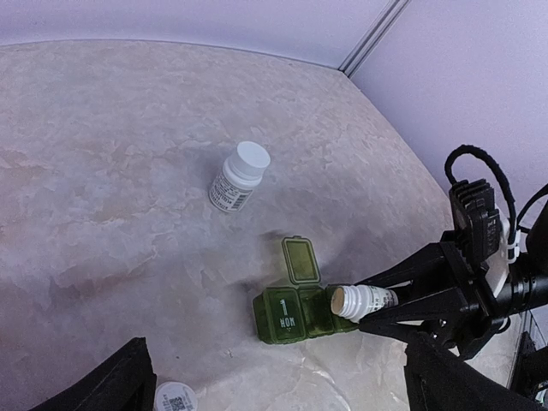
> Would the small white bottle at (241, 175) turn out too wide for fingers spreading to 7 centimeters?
nope
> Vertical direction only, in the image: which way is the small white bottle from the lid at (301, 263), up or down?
up
